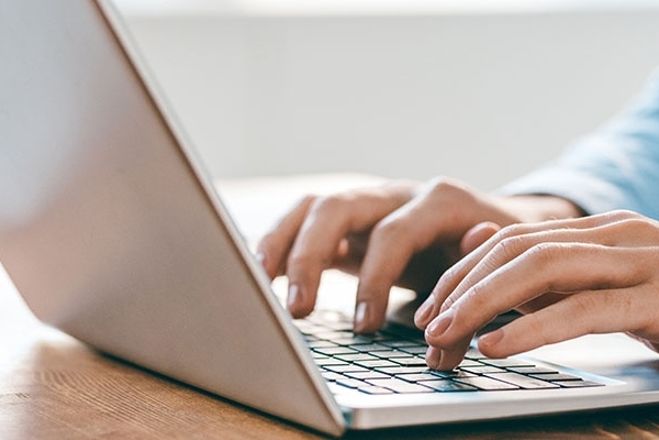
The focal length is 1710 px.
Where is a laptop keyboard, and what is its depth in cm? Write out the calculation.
Pixel: (410, 365)
Edges: (306, 343), (601, 385)
Span in pixels = √((601 - 306)² + (385 - 343)²) = 298 px
True span ≈ 12.5 cm
Distance from the camera = focal length · true span / span in pixels = 1710 · 12.5 / 298 = 71.7 cm
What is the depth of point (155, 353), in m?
0.722
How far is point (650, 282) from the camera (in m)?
0.731
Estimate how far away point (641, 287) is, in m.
0.726
